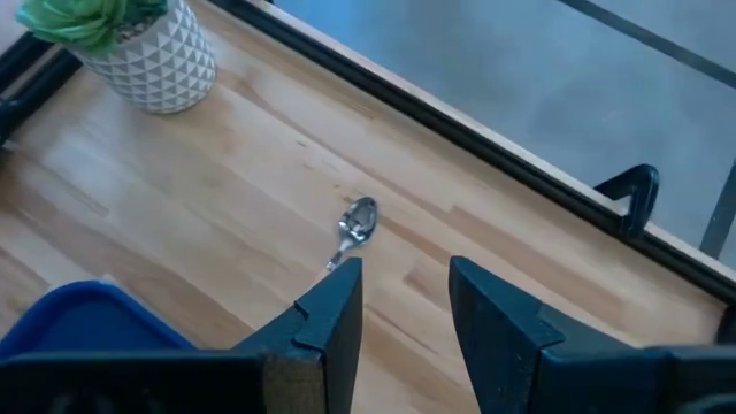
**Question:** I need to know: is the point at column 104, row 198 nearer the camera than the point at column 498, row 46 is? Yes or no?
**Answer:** yes

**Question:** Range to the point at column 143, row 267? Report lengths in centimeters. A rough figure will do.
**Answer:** 43 cm

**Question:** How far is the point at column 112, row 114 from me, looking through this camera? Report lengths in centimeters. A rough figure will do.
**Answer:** 49 cm

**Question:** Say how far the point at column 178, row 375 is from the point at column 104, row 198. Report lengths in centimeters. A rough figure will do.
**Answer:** 52 cm

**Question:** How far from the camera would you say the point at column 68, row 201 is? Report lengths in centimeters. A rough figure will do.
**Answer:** 45 cm

